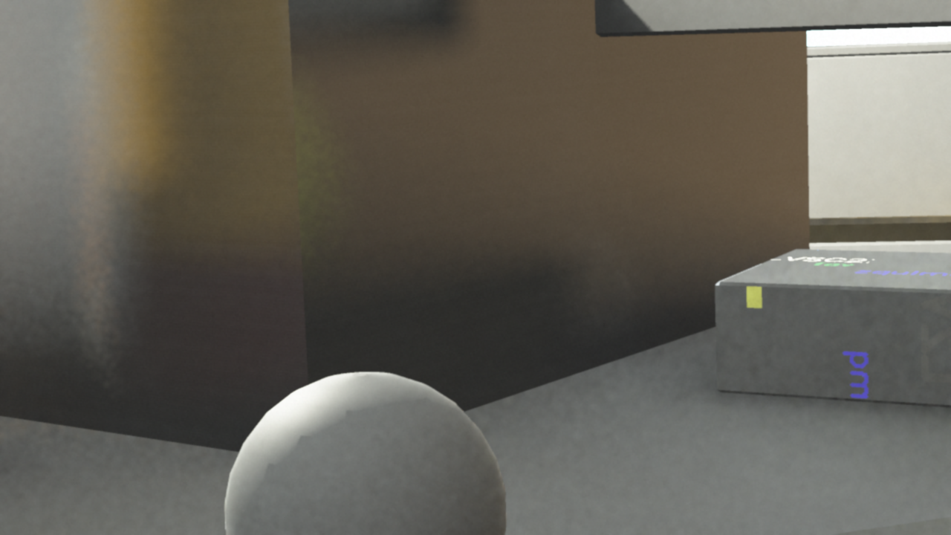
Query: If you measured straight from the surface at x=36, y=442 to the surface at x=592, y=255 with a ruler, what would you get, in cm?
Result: 15.8 centimetres.
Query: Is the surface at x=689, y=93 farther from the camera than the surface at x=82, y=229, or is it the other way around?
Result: The surface at x=689, y=93.
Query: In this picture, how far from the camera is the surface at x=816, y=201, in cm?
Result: 142.9 centimetres.
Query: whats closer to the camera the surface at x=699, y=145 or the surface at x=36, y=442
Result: The surface at x=36, y=442.
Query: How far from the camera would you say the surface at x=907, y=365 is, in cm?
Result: 41.4 centimetres.
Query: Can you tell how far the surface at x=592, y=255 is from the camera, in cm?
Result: 47.3 centimetres.
